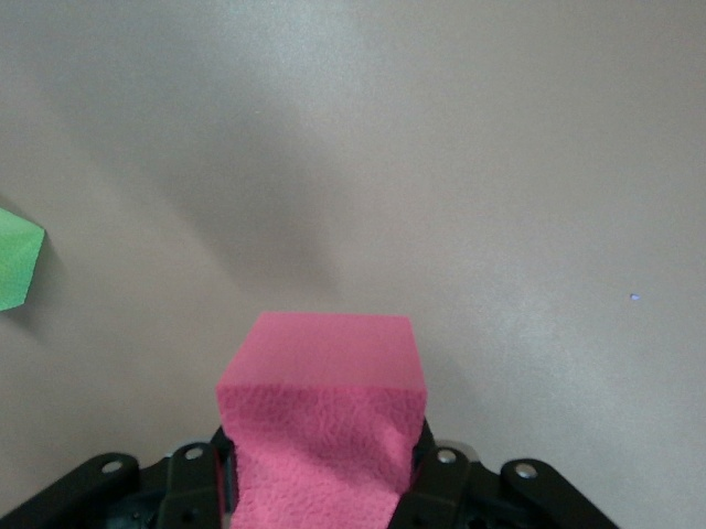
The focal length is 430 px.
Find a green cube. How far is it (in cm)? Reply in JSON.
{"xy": [15, 260], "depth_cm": 28.5}
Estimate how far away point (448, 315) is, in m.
0.30
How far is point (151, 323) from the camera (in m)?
0.31
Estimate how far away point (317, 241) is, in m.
0.29
